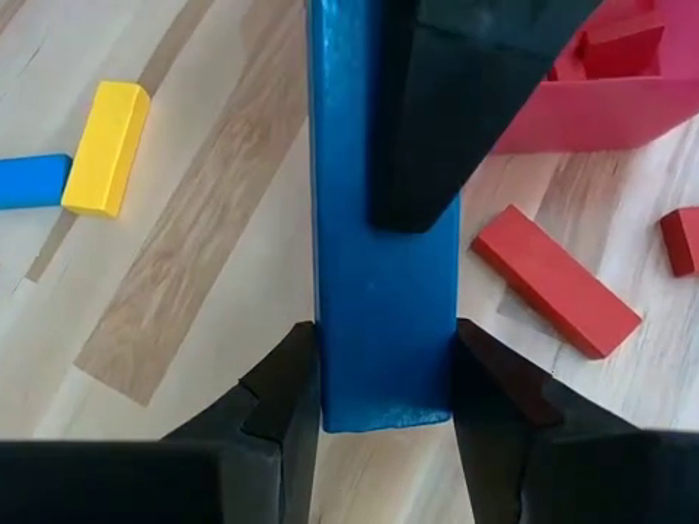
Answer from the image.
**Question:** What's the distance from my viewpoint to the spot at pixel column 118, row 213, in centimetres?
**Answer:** 25.1 cm

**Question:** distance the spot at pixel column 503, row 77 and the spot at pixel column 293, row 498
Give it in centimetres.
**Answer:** 8.0 cm

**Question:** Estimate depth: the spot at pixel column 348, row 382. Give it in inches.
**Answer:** 3.8 in

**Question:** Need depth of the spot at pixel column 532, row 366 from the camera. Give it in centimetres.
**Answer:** 8.0 cm

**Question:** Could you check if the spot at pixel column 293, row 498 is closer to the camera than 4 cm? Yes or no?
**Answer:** no

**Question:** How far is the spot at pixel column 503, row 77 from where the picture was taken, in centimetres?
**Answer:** 8.1 cm

